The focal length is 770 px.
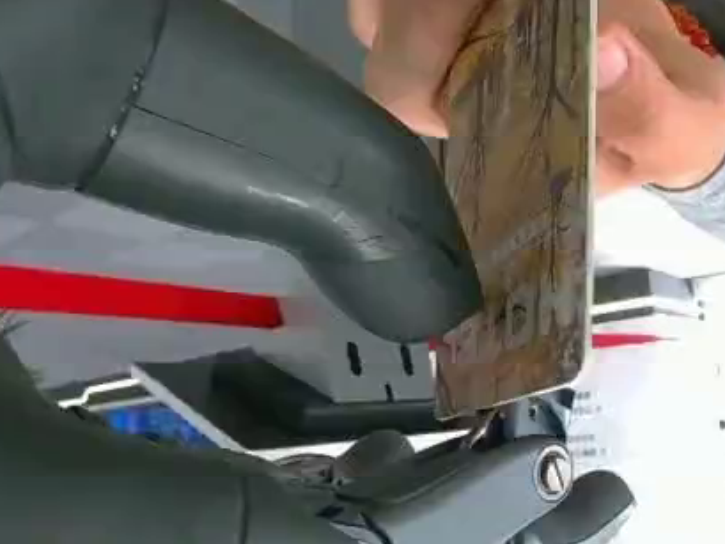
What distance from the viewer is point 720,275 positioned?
4.729 m

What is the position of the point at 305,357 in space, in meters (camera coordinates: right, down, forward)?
(-0.073, 0.117, 1.068)

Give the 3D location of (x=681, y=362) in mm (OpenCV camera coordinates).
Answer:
(1992, 562, 4545)

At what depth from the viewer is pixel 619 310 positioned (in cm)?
479.3

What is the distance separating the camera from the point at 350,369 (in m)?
1.043

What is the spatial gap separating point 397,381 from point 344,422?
107 mm

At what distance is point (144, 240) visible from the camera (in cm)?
360.0

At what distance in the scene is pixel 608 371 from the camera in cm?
446.7

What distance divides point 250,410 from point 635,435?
394.5 cm

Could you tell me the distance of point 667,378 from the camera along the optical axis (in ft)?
14.813

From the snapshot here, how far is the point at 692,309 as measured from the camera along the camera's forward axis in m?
4.760

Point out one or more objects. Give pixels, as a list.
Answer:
- brown patterned card (527, 149)

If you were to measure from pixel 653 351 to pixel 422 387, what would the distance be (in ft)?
12.603

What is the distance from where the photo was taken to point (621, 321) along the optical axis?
4.791 meters
